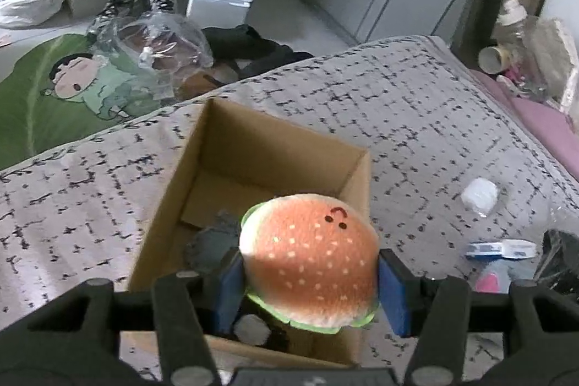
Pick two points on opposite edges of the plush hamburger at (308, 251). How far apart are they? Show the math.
Physical size ≈ 4.6 cm
Edge pixels: (306, 327), (310, 194)
Apparent size = √((310 - 306)² + (327 - 194)²) = 133 px
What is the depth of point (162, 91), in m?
1.017
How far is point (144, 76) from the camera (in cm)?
101.7
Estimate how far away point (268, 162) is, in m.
0.378
